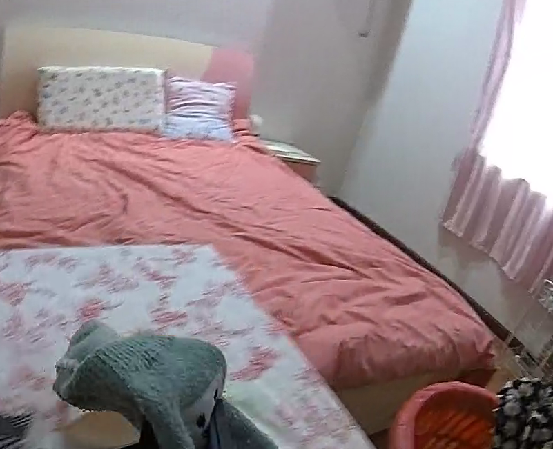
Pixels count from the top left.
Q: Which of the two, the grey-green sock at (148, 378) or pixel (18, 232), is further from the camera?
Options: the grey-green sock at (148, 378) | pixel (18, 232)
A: pixel (18, 232)
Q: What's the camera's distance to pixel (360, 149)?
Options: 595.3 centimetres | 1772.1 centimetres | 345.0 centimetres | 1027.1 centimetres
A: 345.0 centimetres
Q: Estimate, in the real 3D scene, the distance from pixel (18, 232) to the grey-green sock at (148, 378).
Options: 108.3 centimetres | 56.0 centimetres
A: 108.3 centimetres
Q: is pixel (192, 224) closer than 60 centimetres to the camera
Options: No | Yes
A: No
